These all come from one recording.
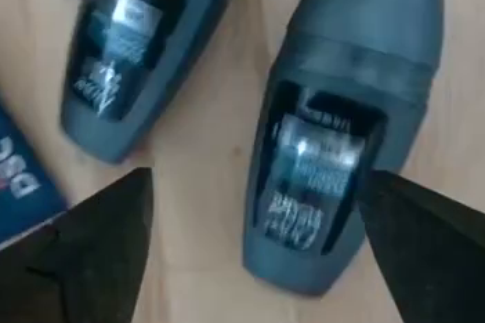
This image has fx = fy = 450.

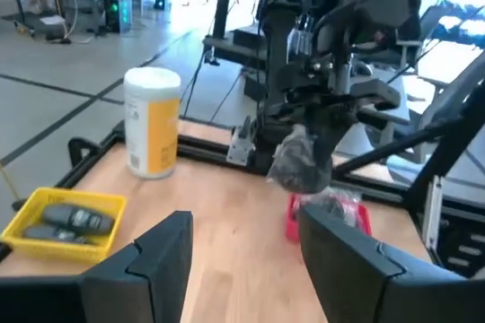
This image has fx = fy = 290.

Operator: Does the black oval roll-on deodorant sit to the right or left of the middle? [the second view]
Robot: Left
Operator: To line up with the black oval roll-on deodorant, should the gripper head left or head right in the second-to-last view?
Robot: Right
